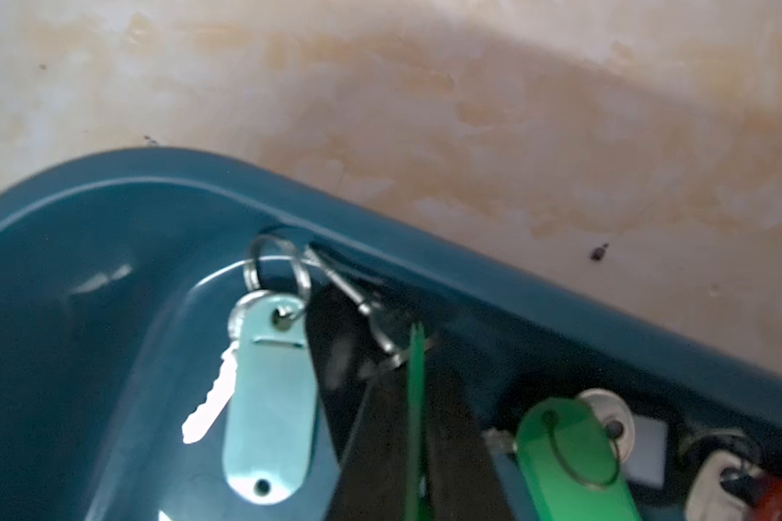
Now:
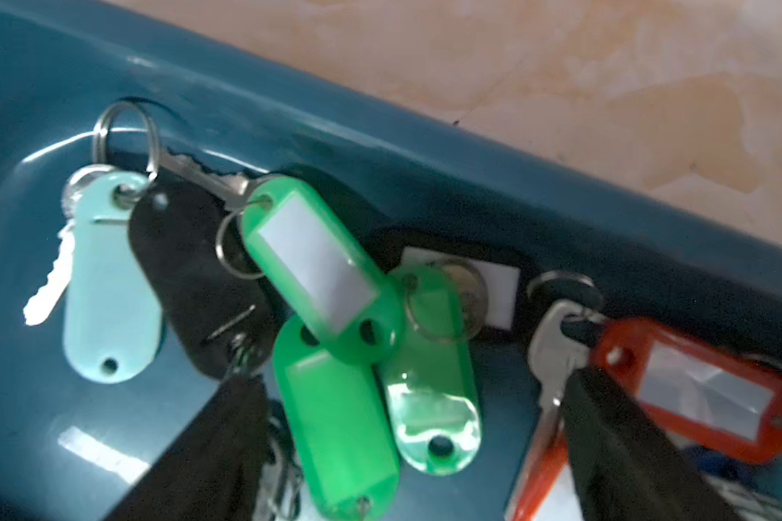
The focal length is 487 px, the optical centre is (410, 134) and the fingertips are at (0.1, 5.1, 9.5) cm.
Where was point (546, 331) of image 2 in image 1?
[703, 486]
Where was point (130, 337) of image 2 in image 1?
[282, 459]
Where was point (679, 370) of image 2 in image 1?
out of view
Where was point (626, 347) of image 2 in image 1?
out of view
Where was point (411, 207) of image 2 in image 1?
[558, 353]
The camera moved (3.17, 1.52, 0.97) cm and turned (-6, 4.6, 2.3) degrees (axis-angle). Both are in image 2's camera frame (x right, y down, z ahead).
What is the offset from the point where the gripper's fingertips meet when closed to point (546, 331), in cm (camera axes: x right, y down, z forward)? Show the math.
Same point in image 1: (703, 486)
Lens distortion: small
Without the rotation = (703, 486) rotated by (6, -4.6, -2.3) degrees = (647, 391)
Shift in x = 647 - 546 = 101 px
Pixels from centre = 647 - 410 = 237 px
Depth = (focal length * move right - pixels from centre * move ahead) / shift = (487 * 3.17 - 237 * 0.97) / 101 = (1543.79 - 229.89) / 101 = 1313.9 / 101 = 13.0 cm
Right of the camera: about 3.6 cm
Down from the camera: about 4.9 cm
From the fingertips = (right, down, depth) - fingertips = (3.6, 4.9, 13.0) - (0.1, 5.1, 9.5) = (3.5, -0.2, 3.5) cm
If I closed now, would that point be between the fingertips? no
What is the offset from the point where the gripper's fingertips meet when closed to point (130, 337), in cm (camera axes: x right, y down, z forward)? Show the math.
Same point in image 1: (282, 459)
Lens distortion: small
Without the rotation = (282, 459) rotated by (6, -4.6, -2.3) degrees = (260, 401)
Shift in x = 260 - 130 = 130 px
Pixels from centre = 260 - 410 = -150 px
Depth = (focal length * move right - pixels from centre * move ahead) / shift = (487 * 3.17 - (-150) * 0.97) / 130 = (1543.79 - (-145.5)) / 130 = 1689.29 / 130 = 13.0 cm
Right of the camera: about -7.5 cm
Down from the camera: about 5.1 cm
From the fingertips = (right, down, depth) - fingertips = (-7.5, 5.1, 13.0) - (0.1, 5.1, 9.5) = (-7.6, 0.0, 3.5) cm
If I closed now, would that point be between the fingertips? no
